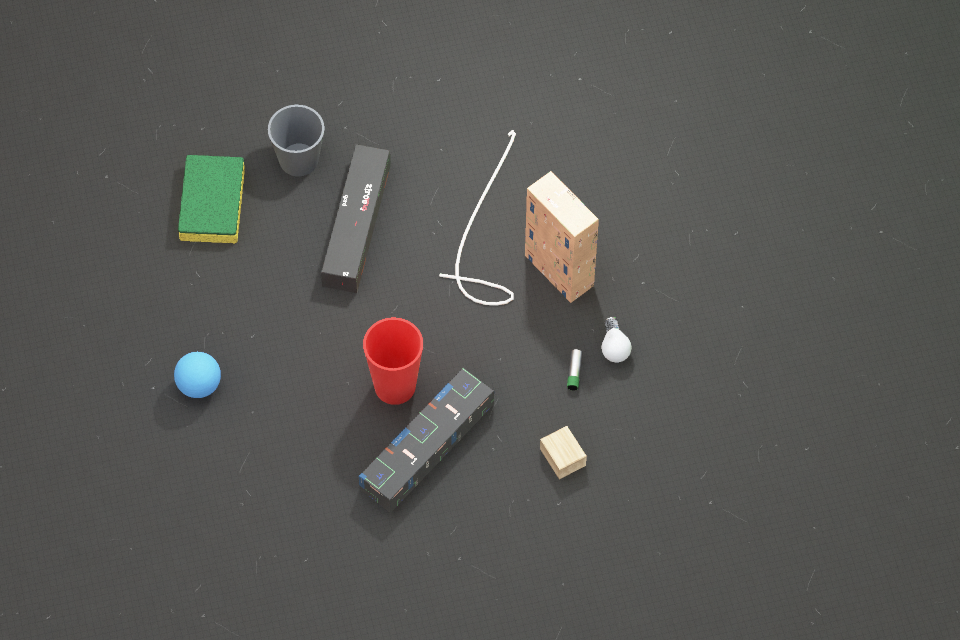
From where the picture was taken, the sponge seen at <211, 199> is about 3.98 m away.
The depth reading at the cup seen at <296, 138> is 4.04 m.
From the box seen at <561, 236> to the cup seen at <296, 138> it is 0.41 m.
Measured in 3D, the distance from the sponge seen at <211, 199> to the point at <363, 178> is 0.19 m.
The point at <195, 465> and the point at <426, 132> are 0.55 m apart.
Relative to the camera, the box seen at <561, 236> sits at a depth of 3.83 m.
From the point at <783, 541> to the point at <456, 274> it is 0.54 m.
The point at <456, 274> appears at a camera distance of 3.96 m.
